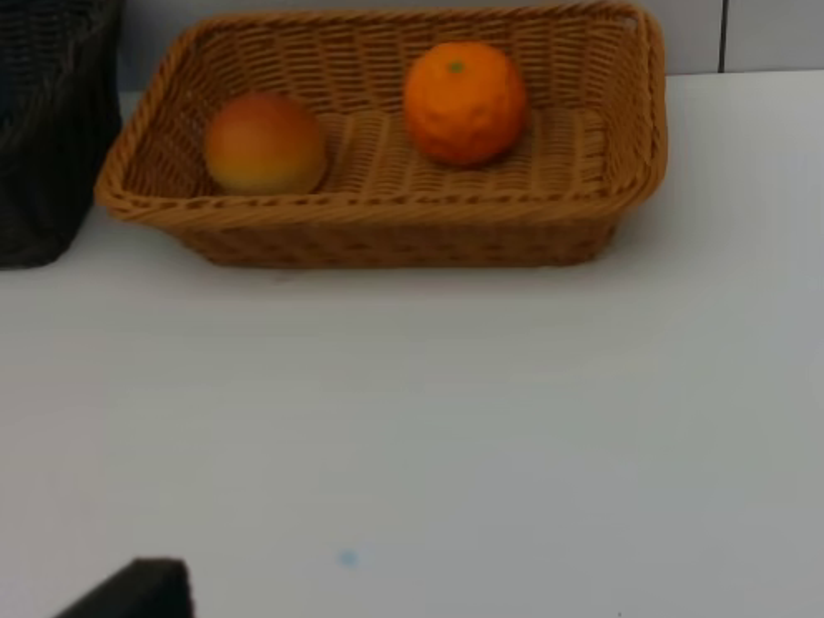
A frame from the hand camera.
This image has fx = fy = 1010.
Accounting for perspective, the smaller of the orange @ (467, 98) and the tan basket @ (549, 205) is the orange.
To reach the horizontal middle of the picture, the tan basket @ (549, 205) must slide left.
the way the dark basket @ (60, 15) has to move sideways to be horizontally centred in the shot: right.
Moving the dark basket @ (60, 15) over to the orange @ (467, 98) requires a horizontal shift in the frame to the right.
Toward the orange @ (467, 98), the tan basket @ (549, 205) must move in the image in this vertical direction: up.
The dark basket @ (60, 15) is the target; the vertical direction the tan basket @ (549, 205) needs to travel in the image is up.
